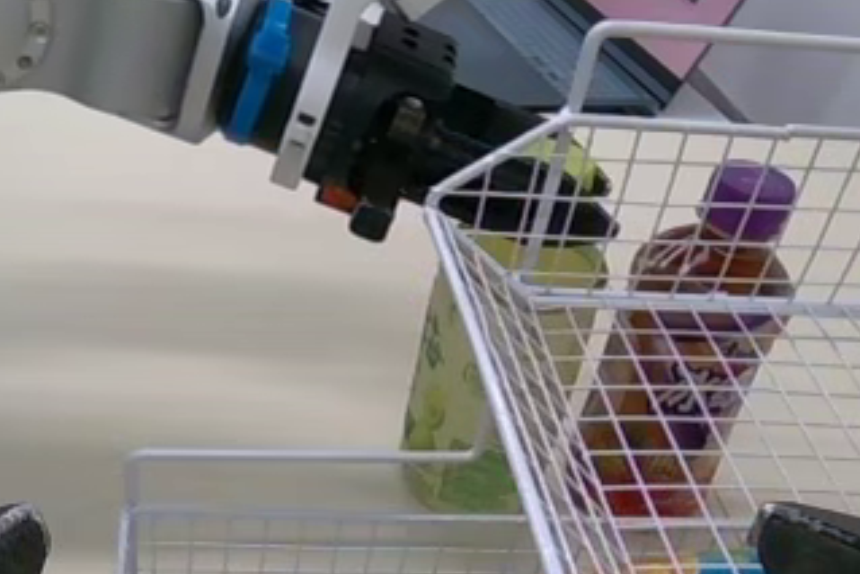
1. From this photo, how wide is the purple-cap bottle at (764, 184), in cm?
around 2.6 centimetres
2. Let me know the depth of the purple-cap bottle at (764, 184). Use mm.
around 344 millimetres
